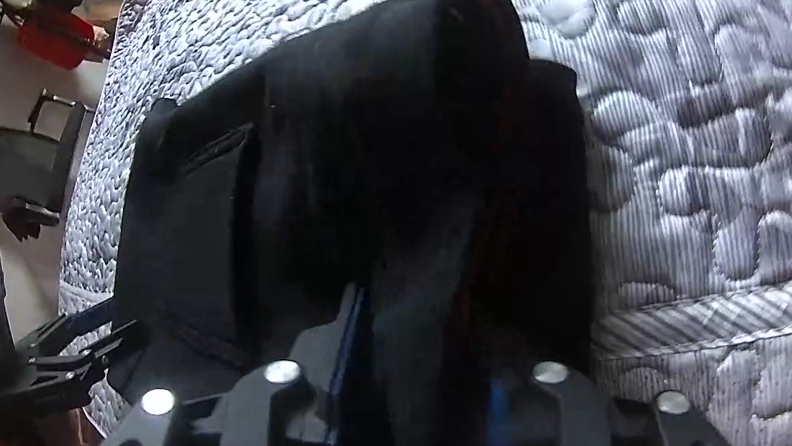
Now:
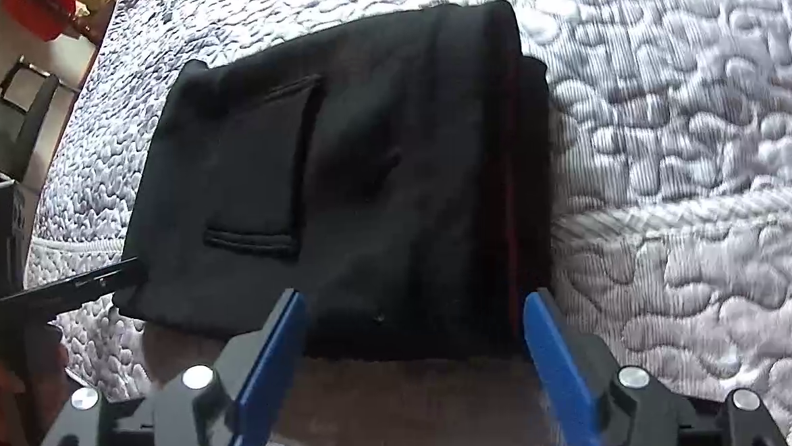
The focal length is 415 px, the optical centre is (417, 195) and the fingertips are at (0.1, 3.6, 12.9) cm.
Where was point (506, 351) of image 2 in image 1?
out of view
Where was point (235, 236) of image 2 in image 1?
[190, 331]
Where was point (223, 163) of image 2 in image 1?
[171, 237]
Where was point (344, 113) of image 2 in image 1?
[281, 173]
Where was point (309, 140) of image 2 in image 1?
[250, 210]
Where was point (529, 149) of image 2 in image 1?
[540, 205]
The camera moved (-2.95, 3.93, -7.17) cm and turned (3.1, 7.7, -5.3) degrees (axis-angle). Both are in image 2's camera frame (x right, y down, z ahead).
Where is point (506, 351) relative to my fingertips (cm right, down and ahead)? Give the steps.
In image 1: out of view, so can't triangulate
Estimated depth: about 15.9 cm
Right of the camera: about 3.7 cm
Down from the camera: about 6.4 cm
Offset = (right, down, depth) - fingertips = (3.7, 6.4, 15.9) - (0.1, 3.6, 12.9) = (3.6, 2.8, 3.0) cm
Between the fingers? no
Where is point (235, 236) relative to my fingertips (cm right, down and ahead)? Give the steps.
In image 1: (190, 331)
Lens distortion: too large to triangulate
Estimated depth: about 21.8 cm
Right of the camera: about -10.3 cm
Down from the camera: about 2.3 cm
Offset = (right, down, depth) - fingertips = (-10.3, 2.3, 21.8) - (0.1, 3.6, 12.9) = (-10.4, -1.3, 8.9) cm
Between the fingers? no
